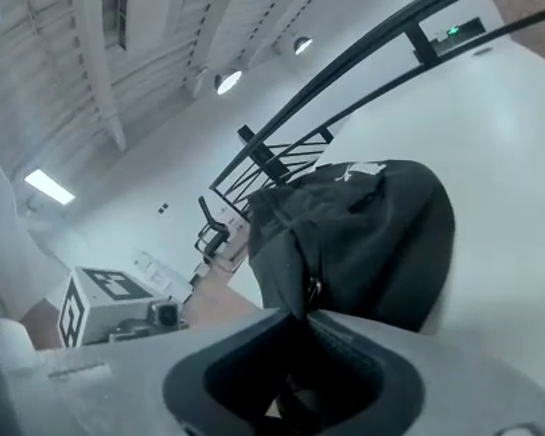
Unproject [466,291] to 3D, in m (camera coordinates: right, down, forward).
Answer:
(0.146, 0.059, 0.111)

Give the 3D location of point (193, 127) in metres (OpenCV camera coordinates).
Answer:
(-1.710, -1.885, 4.007)

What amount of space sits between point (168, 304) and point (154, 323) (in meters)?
0.02

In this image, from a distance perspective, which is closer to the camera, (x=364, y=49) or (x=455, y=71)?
(x=455, y=71)

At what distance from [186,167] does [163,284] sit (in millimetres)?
2295

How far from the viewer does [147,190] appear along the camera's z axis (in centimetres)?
364.5

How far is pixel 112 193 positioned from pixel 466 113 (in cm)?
462.9

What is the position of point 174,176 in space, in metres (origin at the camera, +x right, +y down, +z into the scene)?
(-1.939, -0.785, 3.837)

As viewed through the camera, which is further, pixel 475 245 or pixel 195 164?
pixel 195 164

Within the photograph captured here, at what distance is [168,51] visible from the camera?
8.293ft

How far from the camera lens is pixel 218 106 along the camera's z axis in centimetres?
426.1

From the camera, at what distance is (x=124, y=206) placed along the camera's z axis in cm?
349.3

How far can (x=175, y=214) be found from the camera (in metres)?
3.82

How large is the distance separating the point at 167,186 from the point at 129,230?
3.595 feet

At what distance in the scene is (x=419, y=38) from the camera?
464 mm

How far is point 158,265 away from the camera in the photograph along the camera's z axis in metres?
3.64

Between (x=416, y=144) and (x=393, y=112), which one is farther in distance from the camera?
(x=393, y=112)

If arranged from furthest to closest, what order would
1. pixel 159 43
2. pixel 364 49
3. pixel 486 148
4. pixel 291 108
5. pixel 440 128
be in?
pixel 159 43 → pixel 291 108 → pixel 364 49 → pixel 440 128 → pixel 486 148

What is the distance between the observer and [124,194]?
3489mm

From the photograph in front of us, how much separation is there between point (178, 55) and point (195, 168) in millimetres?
2102

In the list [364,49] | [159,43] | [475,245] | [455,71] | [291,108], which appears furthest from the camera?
[159,43]

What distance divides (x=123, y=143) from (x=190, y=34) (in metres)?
2.11

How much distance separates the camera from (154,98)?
3.37 meters
